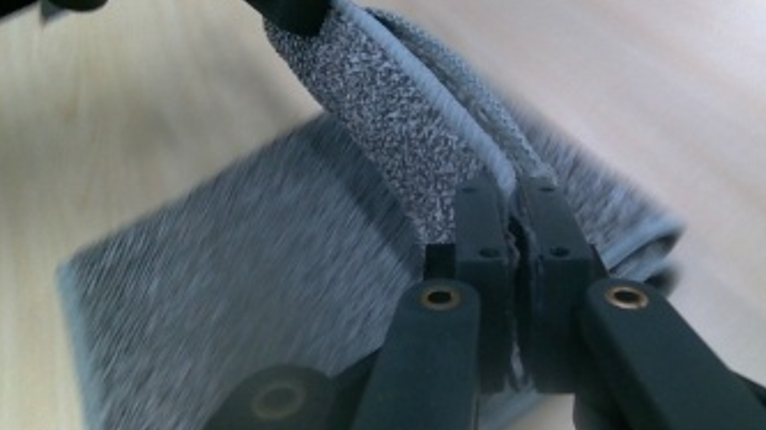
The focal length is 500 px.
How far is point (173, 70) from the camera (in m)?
0.281
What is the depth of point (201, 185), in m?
0.222
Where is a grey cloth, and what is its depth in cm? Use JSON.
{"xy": [254, 279], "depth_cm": 18.7}
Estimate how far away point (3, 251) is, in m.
0.221
